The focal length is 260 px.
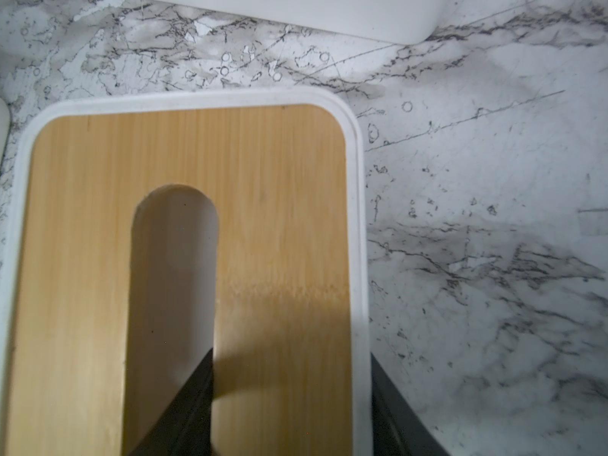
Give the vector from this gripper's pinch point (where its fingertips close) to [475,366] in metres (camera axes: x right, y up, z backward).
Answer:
(0.089, -0.016, -0.037)

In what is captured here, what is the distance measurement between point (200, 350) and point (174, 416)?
3.2 cm

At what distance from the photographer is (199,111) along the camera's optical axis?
0.084 meters

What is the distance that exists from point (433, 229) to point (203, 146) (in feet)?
0.391

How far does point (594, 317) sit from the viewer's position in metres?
0.130

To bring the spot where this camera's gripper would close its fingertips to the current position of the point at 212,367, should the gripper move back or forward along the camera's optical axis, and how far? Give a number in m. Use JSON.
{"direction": "back", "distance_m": 0.020}

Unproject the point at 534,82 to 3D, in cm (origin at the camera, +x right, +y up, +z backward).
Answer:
(12.1, 7.1, -13.9)

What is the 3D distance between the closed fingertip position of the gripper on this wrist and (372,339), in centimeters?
5.8

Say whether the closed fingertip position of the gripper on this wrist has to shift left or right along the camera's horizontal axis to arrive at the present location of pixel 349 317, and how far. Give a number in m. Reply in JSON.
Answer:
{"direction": "right", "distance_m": 0.018}

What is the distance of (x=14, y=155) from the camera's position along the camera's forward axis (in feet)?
0.539

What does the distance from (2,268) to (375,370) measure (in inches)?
9.39

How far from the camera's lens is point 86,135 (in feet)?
0.274

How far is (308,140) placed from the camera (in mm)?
82

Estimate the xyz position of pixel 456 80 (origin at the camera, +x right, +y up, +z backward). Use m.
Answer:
(0.083, 0.076, -0.143)

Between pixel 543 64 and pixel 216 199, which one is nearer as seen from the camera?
pixel 216 199

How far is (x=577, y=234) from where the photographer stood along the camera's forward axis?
13.4 centimetres

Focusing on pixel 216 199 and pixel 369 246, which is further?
pixel 369 246

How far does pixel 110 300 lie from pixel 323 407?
74 mm

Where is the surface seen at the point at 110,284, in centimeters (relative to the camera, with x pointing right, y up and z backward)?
(-6.4, -1.7, -8.1)

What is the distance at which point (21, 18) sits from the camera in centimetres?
17.0

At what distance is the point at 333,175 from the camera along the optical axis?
0.081m

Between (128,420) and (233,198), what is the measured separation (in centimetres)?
7.2

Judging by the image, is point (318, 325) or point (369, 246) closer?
point (318, 325)

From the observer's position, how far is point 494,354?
0.133 meters

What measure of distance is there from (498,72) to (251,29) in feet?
0.467
